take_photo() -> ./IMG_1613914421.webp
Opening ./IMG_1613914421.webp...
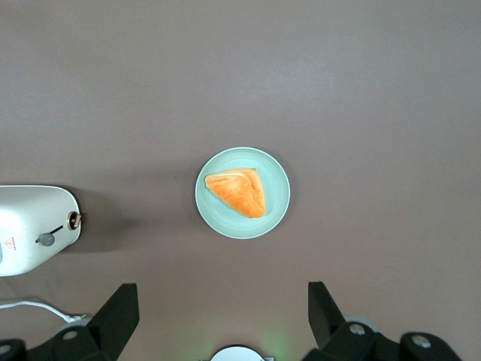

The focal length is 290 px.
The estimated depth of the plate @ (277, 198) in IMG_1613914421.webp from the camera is 0.629 m.
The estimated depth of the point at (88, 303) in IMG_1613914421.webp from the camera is 0.689 m.
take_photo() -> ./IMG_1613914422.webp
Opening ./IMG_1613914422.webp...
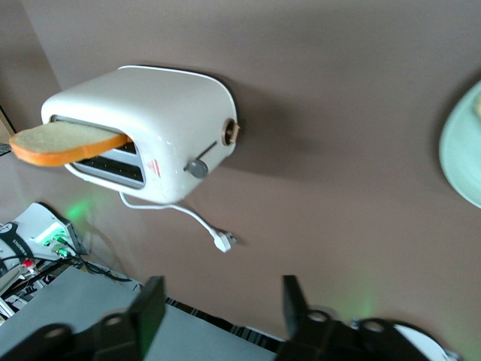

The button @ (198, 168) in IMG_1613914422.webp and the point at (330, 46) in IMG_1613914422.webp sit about 0.211 m from each other.
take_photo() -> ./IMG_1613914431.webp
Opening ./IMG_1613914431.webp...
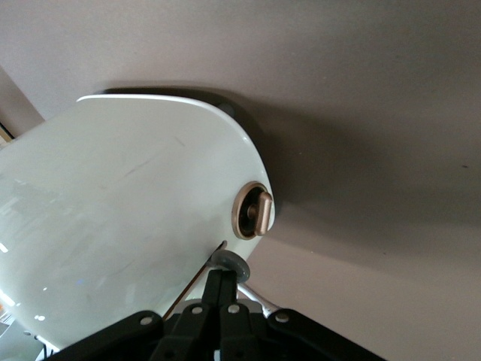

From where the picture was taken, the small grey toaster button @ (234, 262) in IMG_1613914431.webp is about 0.154 m away.
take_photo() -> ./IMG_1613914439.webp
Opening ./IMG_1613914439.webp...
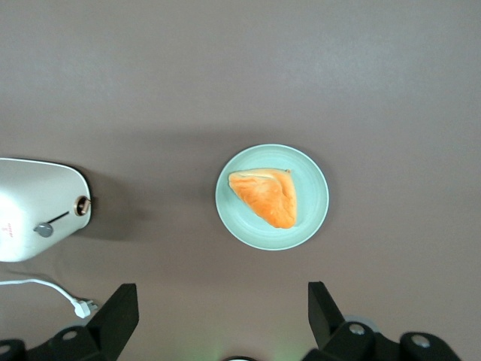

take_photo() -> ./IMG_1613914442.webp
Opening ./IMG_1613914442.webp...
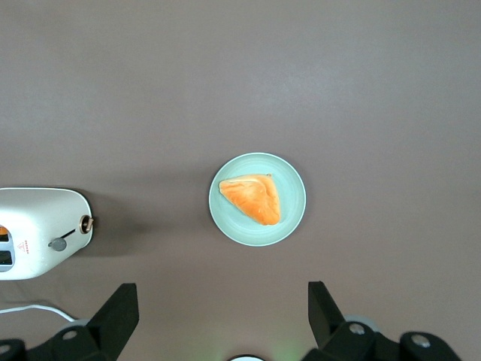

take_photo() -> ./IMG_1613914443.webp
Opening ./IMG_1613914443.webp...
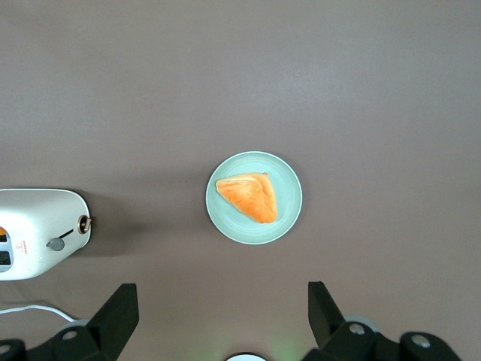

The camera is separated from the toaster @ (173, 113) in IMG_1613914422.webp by 0.329 m.
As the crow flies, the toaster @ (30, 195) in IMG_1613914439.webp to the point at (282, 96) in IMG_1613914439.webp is 0.435 m.
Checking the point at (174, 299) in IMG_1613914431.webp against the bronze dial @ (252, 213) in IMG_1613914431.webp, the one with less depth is the point at (174, 299) in IMG_1613914431.webp.
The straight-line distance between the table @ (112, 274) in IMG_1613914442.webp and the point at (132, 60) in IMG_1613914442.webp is 0.472 m.
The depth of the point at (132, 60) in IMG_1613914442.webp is 0.574 m.
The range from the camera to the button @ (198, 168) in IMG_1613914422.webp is 0.331 m.
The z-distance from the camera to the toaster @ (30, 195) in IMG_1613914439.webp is 0.451 m.
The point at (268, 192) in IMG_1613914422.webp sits 0.501 m from the camera.
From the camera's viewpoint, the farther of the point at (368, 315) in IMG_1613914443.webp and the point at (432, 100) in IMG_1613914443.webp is the point at (368, 315) in IMG_1613914443.webp.
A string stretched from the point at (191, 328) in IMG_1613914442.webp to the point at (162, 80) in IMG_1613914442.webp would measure 0.564 m.
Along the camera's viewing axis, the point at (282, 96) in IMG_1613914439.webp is 0.487 m out.
